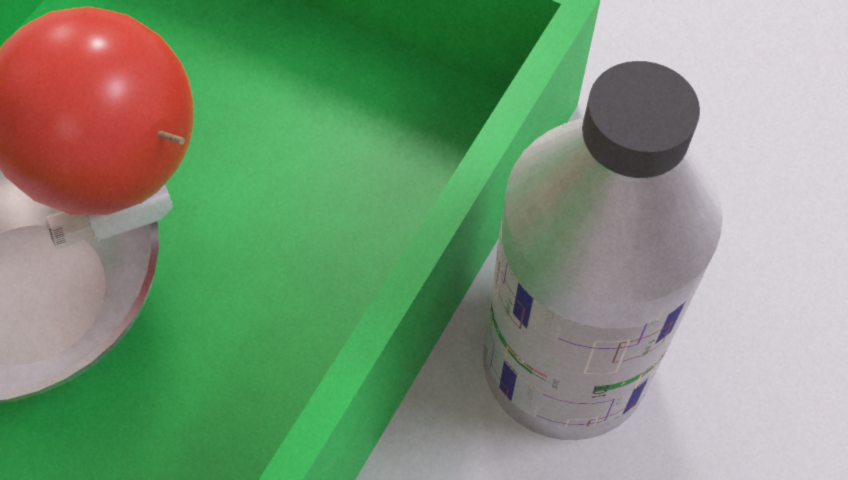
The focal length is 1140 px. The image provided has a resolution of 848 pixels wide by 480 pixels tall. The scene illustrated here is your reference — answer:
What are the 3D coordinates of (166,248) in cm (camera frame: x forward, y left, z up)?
(47.9, 10.8, -0.4)

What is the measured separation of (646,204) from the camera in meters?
0.320

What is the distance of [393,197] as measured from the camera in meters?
0.492

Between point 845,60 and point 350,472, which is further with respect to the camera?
point 845,60

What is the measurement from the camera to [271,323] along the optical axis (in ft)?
1.519

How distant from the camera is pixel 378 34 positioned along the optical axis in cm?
53.3

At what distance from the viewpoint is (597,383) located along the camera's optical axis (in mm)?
391

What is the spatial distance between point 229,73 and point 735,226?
0.237 m

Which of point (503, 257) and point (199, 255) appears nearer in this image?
point (503, 257)

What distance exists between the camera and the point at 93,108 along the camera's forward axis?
1.229ft

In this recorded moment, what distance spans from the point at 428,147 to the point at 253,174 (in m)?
0.078

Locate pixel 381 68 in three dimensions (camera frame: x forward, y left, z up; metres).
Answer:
(0.526, 0.020, 0.079)

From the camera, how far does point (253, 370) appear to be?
453 millimetres

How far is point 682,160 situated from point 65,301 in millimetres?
263

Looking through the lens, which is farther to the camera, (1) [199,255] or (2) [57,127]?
(1) [199,255]

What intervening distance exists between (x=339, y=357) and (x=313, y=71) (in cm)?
18.9

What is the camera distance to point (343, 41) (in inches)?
21.00
